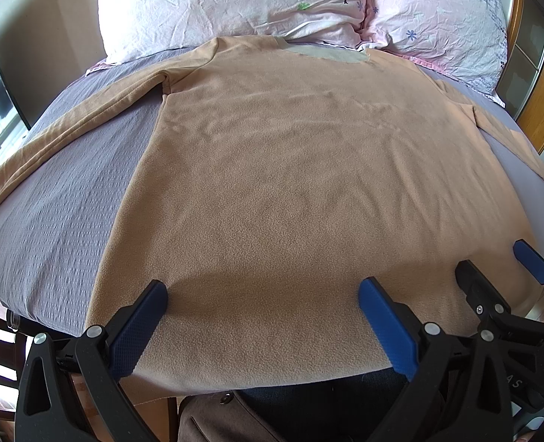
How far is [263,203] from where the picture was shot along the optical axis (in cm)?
13.4

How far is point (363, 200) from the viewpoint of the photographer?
0.139 m

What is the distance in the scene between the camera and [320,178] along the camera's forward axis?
147 millimetres

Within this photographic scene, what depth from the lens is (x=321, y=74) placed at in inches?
9.44

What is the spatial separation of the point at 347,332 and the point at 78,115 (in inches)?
14.43

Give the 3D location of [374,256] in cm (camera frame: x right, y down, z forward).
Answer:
(5.8, 2.0, 12.0)

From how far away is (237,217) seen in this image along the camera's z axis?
0.423ft

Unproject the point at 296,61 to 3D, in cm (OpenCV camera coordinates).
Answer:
(3.6, -21.7, 26.0)

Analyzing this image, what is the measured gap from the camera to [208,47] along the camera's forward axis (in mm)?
271

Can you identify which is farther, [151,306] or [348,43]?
[348,43]

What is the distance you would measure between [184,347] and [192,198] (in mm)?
85

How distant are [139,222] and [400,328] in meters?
0.140

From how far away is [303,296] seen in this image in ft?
0.354

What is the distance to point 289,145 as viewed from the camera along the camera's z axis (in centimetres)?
16.2

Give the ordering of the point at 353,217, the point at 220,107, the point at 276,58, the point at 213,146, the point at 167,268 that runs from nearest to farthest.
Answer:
1. the point at 167,268
2. the point at 353,217
3. the point at 213,146
4. the point at 220,107
5. the point at 276,58

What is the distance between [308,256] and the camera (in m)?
0.119

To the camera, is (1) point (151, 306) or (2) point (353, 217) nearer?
(1) point (151, 306)

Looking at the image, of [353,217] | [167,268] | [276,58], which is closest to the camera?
[167,268]

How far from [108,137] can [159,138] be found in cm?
7.1

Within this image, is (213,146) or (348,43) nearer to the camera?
(213,146)

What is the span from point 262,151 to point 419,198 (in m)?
0.120

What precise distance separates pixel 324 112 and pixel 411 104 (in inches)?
5.39

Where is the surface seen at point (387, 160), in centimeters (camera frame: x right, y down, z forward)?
(9.2, -4.7, 16.1)
